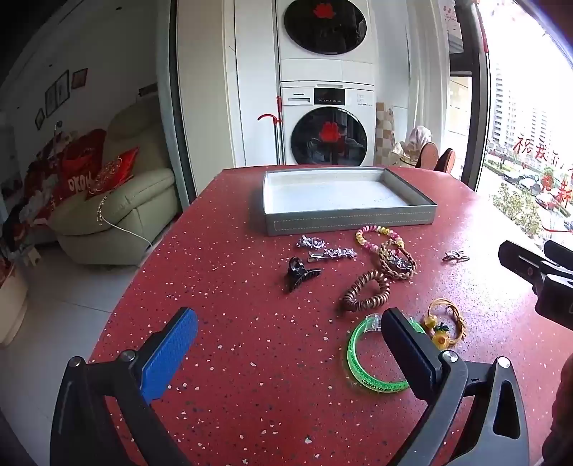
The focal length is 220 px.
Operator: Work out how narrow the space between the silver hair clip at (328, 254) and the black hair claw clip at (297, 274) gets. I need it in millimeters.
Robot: 24 millimeters
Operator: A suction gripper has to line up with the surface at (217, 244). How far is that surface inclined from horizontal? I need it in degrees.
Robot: 0°
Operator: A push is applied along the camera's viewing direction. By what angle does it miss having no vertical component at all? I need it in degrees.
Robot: 33°
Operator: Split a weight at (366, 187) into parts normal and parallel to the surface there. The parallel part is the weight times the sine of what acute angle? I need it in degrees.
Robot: 0°
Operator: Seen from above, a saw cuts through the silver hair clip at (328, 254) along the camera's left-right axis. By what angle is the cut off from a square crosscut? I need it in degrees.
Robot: 84°
